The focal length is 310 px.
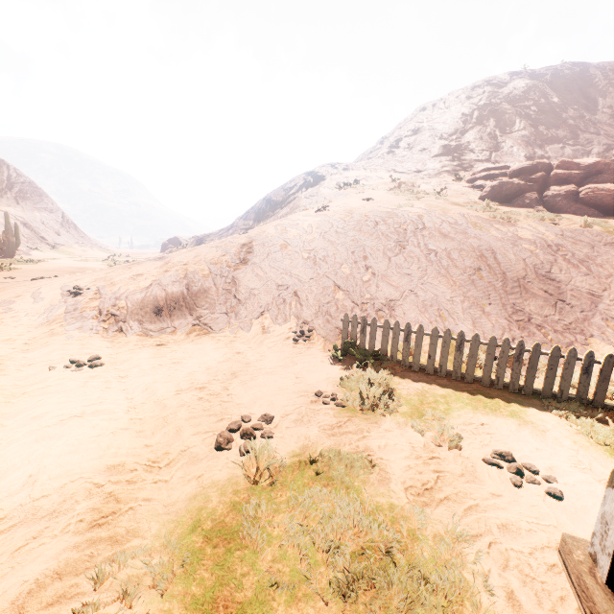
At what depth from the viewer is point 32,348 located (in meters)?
6.43

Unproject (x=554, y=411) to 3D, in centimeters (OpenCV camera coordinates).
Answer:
(409, 172, 509)

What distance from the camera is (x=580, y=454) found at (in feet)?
13.3

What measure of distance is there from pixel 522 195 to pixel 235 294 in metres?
16.0

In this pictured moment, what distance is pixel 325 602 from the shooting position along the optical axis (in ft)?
6.90

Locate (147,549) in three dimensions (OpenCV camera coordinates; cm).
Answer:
(-127, 192, 243)

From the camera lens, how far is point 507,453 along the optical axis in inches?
151

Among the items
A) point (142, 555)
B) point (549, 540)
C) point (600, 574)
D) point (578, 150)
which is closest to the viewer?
point (600, 574)

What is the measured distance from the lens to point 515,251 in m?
10.3

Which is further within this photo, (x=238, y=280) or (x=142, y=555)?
(x=238, y=280)

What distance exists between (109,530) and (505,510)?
368 centimetres

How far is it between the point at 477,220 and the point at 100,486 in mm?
13997

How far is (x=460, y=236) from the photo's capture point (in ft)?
36.1

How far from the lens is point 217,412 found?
14.8 feet

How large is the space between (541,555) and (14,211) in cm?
5374

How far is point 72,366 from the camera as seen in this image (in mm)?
5812

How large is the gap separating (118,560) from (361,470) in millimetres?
2360

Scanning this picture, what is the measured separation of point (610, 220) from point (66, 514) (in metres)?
19.4

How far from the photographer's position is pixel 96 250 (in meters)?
43.3

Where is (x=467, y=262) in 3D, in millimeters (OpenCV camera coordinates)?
(5288, -1468, 10102)

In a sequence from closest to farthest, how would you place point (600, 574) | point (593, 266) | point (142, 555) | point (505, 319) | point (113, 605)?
point (600, 574), point (113, 605), point (142, 555), point (505, 319), point (593, 266)

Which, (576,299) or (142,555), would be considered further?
(576,299)

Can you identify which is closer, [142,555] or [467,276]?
[142,555]
